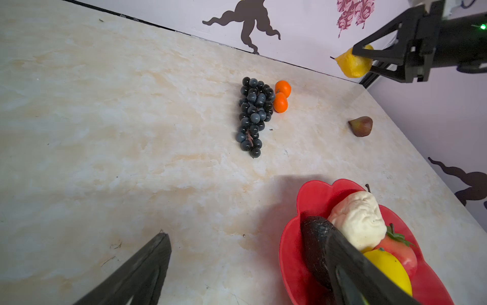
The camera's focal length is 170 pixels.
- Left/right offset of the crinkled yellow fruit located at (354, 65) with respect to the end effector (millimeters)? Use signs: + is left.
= -194
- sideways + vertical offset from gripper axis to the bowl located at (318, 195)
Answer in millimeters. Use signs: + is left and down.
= -113, 94
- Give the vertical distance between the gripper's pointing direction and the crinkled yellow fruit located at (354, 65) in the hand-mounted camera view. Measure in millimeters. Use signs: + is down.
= -72
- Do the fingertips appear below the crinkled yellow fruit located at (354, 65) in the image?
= yes
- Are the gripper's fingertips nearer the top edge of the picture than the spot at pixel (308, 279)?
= yes
